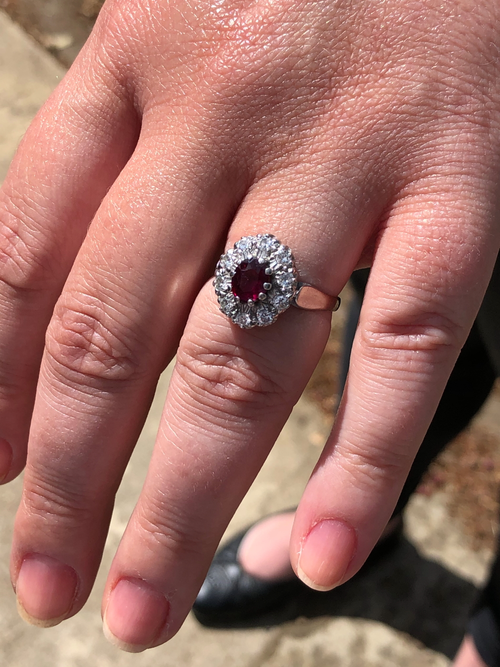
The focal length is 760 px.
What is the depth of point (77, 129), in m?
0.131
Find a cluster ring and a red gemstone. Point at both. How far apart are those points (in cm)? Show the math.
Cluster ring: pixel (263, 283), depth ≈ 11.7 cm
Red gemstone: pixel (249, 280), depth ≈ 11.9 cm
Offset in the image plane ≈ 0.2 cm
Depth offset = 11.9 − 11.7 = 0.2 cm
Distance = √(offset in the image plane² + depth offset²) = √(0.2² + 0.2²) = 0.3 cm
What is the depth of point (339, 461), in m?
0.119
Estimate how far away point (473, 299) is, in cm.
12.0
